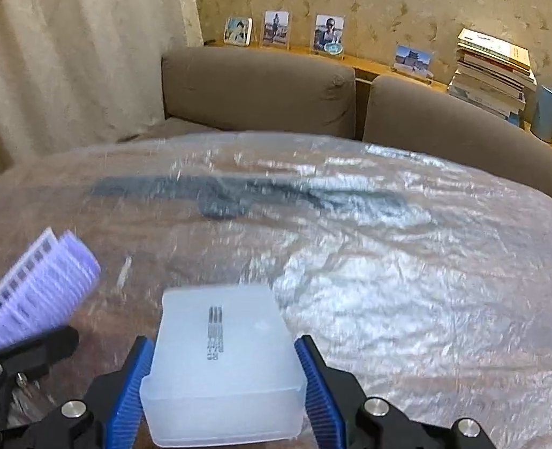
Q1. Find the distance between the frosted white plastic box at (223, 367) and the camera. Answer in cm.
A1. Around 9.4 centimetres.

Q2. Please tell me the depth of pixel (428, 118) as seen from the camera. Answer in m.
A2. Around 0.813 metres.

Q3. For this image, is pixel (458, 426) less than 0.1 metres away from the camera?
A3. Yes.

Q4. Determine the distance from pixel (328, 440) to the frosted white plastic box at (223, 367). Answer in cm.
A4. Around 4.0 centimetres.

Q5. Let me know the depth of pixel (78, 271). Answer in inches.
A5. Around 5.2 inches.

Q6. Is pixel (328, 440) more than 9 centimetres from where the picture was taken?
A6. No.

